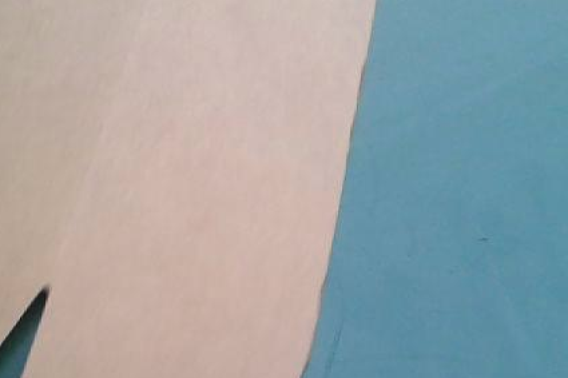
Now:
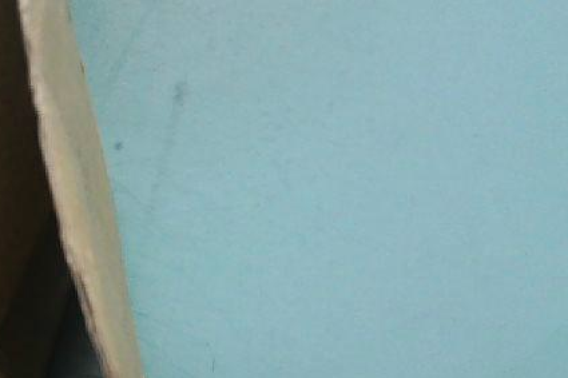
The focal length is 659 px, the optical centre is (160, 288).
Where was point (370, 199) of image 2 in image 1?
out of view
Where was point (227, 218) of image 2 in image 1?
out of view
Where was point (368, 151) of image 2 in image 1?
out of view
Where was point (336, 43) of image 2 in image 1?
out of view
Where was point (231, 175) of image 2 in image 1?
out of view
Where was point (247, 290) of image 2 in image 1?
out of view
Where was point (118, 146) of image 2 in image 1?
out of view
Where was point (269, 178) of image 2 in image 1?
out of view
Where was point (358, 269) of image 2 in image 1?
out of view
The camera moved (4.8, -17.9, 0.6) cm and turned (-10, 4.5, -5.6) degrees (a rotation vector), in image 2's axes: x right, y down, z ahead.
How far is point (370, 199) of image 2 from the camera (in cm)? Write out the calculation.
Same point in image 1: out of view, so can't triangulate
Depth by eye ≈ 28.5 cm
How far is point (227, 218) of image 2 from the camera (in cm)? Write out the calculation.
Same point in image 1: out of view, so can't triangulate
Depth by eye ≈ 28.0 cm
